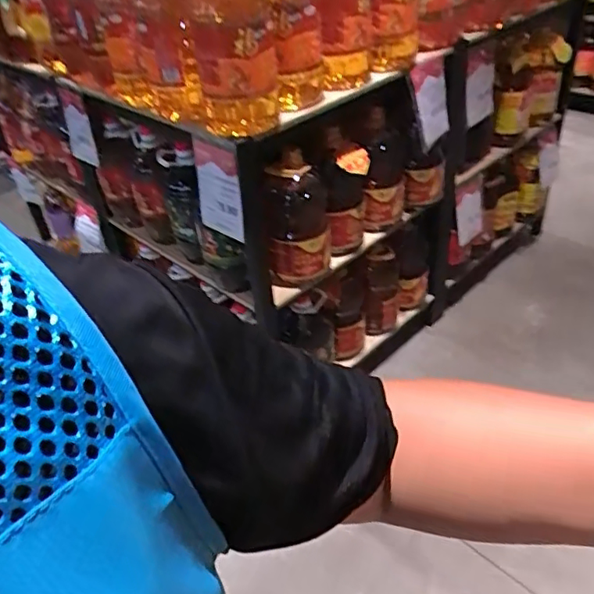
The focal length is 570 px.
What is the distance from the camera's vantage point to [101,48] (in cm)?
137.6

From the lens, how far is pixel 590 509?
0.272 metres

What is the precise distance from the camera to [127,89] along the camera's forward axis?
133.2 centimetres

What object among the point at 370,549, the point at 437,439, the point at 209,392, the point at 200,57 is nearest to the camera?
the point at 209,392

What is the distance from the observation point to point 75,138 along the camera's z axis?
5.696 feet

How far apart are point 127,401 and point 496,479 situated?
0.210 metres

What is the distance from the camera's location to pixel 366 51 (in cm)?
133.2

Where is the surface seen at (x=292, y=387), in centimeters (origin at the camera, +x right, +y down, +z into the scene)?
(-0.2, 4.4, 27.7)

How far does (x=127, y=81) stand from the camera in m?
1.318

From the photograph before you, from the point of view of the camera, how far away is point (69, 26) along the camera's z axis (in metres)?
1.432

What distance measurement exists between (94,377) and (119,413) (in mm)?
15

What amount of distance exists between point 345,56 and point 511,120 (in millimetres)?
1096

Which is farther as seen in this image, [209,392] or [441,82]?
[441,82]

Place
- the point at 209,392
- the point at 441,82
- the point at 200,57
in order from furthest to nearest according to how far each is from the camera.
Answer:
the point at 441,82 > the point at 200,57 > the point at 209,392

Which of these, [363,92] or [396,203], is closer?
[363,92]

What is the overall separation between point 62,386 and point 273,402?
0.340ft

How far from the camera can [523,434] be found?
304 mm

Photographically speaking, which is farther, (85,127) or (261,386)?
(85,127)

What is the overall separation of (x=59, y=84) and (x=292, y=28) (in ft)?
2.684

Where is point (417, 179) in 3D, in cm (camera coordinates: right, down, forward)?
(35.6, -34.7, 167.0)

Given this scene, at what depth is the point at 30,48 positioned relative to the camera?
5.629 ft

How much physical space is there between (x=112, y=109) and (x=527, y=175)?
173.7 cm

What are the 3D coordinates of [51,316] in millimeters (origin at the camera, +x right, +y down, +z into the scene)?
(-82, 6, 190)
